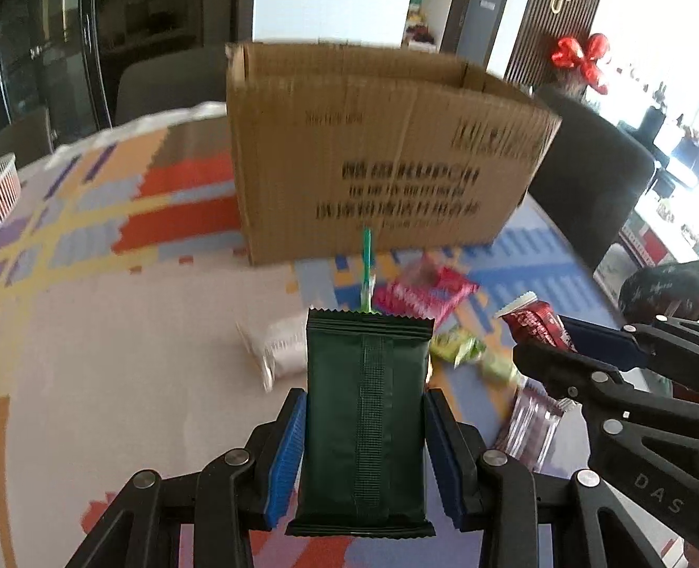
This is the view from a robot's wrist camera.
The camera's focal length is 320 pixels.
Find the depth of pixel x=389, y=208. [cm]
23.2 cm
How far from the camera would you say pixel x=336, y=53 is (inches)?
9.7 in
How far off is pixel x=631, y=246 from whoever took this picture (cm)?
136.9 cm
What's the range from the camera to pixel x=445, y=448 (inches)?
3.1 in
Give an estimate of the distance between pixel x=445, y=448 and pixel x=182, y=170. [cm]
40.3 cm
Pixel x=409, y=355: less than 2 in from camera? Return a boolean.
False
